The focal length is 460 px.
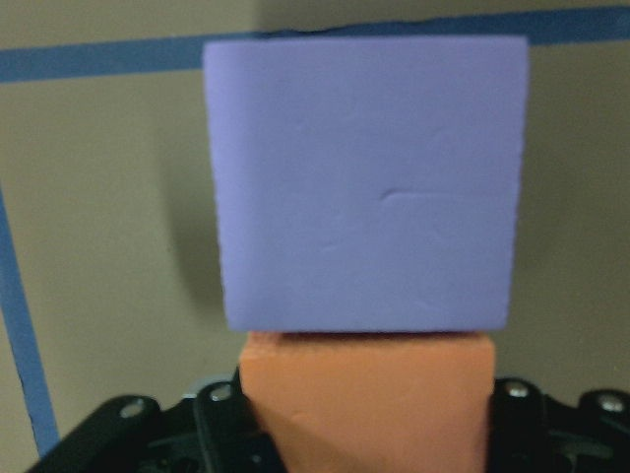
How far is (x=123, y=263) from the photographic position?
160 mm

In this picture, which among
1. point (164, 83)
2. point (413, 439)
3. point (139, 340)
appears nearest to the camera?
point (413, 439)

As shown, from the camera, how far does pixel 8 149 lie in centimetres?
15.1

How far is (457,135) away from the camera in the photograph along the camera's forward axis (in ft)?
0.289

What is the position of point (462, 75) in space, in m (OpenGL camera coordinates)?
(0.026, 0.030, -0.085)

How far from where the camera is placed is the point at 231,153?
9.0cm

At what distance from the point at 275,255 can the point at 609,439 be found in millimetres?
76

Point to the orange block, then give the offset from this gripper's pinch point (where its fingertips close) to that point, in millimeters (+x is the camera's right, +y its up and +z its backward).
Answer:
[367, 395], offset (-2, 3, 57)

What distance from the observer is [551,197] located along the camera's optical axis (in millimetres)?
153

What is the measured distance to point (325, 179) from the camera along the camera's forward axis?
91 millimetres

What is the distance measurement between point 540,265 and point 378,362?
87mm

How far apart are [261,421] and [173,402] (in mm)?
20

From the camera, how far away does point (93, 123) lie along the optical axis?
0.148 m

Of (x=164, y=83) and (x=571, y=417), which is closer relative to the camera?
(x=571, y=417)

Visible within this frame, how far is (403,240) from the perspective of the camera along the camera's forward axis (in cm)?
9.4

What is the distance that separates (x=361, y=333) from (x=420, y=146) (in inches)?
1.79

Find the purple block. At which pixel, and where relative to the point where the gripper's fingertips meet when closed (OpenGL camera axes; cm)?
[365,182], offset (-0.3, 4.9, 6.8)

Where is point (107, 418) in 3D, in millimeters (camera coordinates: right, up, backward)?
(-47, -40, -99)

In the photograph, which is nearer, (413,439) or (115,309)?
(413,439)
